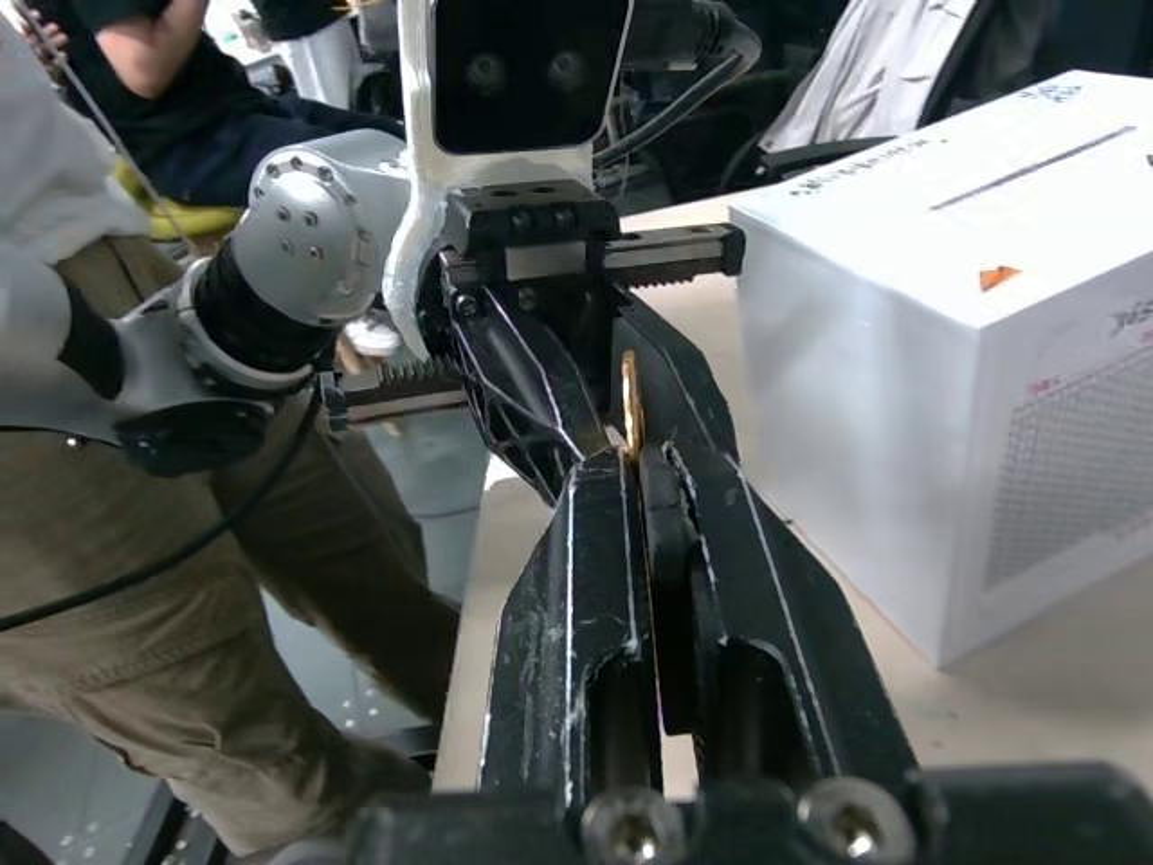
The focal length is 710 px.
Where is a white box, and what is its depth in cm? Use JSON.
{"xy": [959, 427], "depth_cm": 20.6}
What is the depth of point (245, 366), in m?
0.310
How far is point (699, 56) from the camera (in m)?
0.179
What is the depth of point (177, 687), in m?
0.602
